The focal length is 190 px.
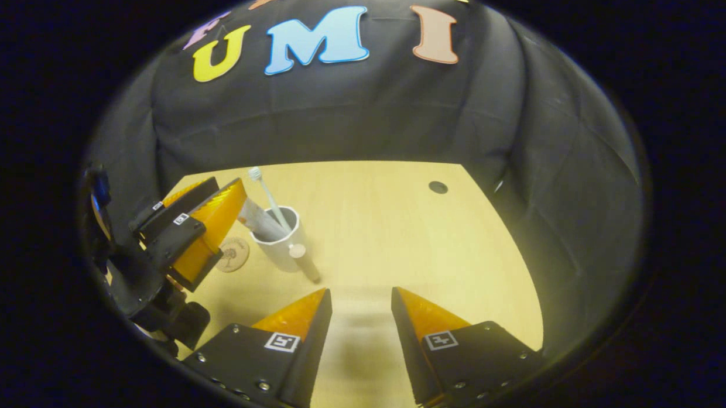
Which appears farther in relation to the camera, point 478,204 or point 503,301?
point 478,204

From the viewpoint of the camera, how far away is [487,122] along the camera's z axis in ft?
1.680

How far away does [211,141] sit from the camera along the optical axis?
1.837 feet

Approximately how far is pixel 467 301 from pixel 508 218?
1.562ft

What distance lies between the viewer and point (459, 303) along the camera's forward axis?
0.791 feet

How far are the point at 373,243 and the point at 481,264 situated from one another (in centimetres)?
22.3

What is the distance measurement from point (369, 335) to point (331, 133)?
62.2 centimetres

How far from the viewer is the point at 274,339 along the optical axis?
0.059 meters

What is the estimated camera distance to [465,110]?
51.5 cm

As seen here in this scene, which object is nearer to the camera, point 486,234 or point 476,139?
point 486,234

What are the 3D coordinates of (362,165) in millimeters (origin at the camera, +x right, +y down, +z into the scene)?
(-3, -136, 582)

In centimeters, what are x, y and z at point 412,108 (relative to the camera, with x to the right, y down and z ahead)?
(16.0, -35.5, 52.4)

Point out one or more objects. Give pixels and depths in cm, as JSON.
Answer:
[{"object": "cup", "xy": [278, 246], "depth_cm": 23.5}, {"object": "desktop", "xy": [369, 229], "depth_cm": 37.3}, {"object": "coaster", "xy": [233, 254], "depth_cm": 29.8}]

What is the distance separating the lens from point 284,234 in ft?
0.822

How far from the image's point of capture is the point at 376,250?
13.01 inches

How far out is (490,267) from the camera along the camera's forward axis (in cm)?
28.9

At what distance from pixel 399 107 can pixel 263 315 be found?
68.9 cm

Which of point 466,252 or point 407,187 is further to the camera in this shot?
point 407,187
